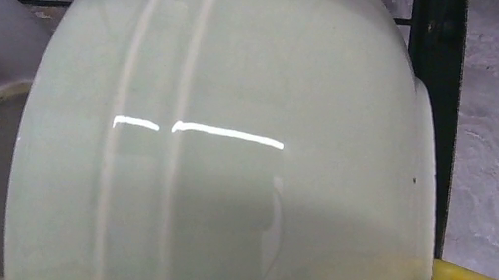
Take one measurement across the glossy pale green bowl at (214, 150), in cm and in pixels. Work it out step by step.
Real size ≈ 8.0 cm
Opposite edges: (14, 154), (433, 154)
Size in pixels = 433 - 14 = 419 px
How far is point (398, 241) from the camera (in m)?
0.070
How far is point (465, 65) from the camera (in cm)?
21.4
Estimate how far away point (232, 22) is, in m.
0.068
